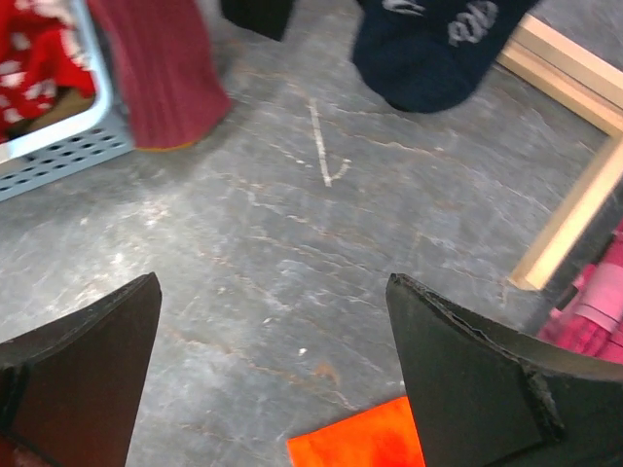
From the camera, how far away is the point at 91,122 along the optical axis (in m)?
0.229

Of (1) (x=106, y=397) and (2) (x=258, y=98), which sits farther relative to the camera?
(2) (x=258, y=98)

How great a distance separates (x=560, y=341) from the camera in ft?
0.868

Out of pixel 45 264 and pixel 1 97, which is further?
pixel 45 264

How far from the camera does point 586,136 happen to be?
0.325m

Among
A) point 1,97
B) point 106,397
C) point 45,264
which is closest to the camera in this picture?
point 106,397

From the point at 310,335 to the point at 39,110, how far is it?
0.783 ft

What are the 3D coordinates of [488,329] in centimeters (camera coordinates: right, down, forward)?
(3.9, 2.1, 9.7)

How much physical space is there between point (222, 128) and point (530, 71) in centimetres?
22.9

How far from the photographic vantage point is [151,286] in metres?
0.135

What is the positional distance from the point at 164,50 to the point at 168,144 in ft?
0.224

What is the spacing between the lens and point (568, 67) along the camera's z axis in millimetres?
298

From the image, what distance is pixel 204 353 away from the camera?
297 mm

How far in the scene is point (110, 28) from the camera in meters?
0.206

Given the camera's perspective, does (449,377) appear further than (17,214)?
No

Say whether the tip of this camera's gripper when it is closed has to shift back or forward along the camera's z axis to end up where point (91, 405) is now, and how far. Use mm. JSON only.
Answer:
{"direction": "back", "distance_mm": 59}

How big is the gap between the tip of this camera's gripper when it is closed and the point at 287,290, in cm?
15.8

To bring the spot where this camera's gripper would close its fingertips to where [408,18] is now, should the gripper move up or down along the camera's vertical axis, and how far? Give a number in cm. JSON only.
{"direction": "up", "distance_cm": 12.5}

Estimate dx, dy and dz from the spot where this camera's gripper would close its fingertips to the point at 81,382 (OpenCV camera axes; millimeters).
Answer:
(-35, 15, -64)

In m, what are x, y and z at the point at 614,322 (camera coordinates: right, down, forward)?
(0.179, 0.053, 0.263)

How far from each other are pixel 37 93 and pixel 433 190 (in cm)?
27.6

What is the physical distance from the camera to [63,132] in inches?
8.96

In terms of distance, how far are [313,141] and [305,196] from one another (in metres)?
0.042

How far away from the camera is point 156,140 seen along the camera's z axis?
27.7cm

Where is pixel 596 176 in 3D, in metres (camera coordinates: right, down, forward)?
(0.192, -0.039, 0.300)

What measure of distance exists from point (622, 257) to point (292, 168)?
0.718 feet

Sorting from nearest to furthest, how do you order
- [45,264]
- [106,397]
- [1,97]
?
[106,397], [1,97], [45,264]
